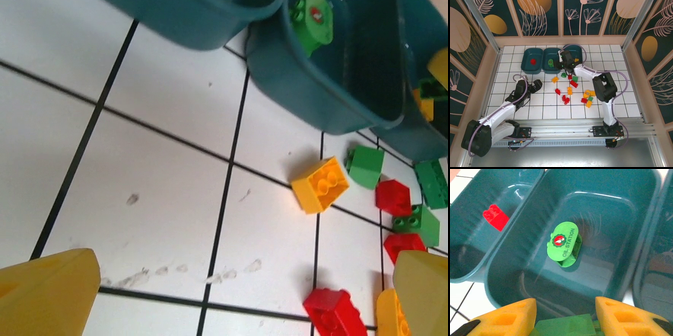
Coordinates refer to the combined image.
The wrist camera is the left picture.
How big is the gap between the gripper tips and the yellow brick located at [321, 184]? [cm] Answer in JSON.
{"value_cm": 17.4}
